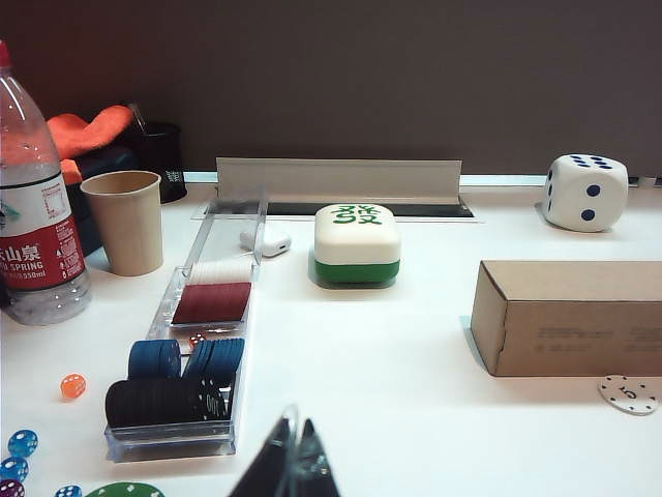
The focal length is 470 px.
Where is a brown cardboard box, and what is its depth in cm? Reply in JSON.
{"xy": [550, 318], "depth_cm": 33.7}
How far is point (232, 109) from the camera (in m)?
0.700
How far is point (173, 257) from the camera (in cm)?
53.0
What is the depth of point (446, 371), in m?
0.362
